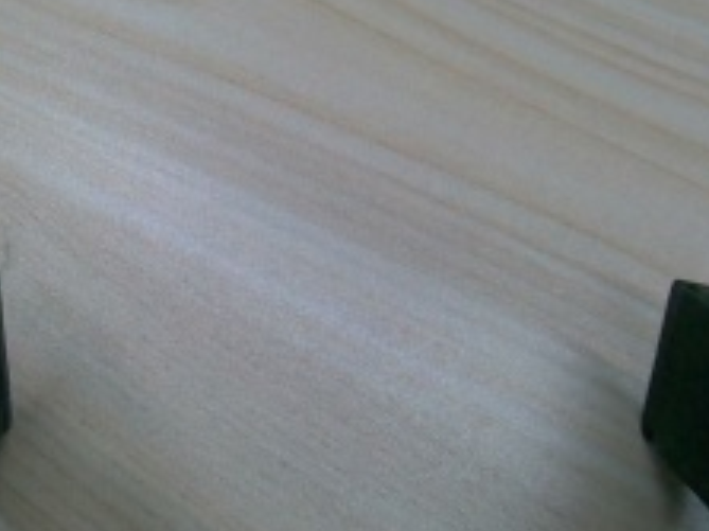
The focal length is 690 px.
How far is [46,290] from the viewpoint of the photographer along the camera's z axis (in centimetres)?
10.2

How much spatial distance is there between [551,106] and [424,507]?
0.247ft

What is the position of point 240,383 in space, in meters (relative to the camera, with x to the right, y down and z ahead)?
(-0.017, 0.017, 0.100)

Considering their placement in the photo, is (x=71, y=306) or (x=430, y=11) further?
(x=430, y=11)

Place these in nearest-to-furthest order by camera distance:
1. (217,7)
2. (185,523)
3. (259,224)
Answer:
1. (185,523)
2. (259,224)
3. (217,7)

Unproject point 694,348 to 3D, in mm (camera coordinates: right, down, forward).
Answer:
(37, 9, 83)

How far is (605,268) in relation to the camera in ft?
0.38

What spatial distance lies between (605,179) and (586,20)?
0.123 feet

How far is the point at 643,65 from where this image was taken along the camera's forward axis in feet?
0.45

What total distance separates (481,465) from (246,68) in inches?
3.12

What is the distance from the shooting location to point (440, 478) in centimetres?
9.8

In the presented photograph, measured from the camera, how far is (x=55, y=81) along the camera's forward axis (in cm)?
12.0

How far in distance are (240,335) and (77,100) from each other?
2.13 inches

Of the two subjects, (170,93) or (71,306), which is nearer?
(71,306)

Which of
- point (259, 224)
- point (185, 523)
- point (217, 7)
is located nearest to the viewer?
point (185, 523)

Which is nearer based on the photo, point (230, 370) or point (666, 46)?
point (230, 370)

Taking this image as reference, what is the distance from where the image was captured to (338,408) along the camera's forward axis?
10.1cm

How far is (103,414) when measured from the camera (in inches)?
3.76

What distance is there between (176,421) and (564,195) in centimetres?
7.4

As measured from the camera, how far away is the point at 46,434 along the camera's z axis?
9.3cm

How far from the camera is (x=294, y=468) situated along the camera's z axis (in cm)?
9.6

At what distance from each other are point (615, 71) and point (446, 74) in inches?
1.25

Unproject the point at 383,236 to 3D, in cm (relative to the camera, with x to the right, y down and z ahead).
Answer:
(0.4, -0.5, 11.4)
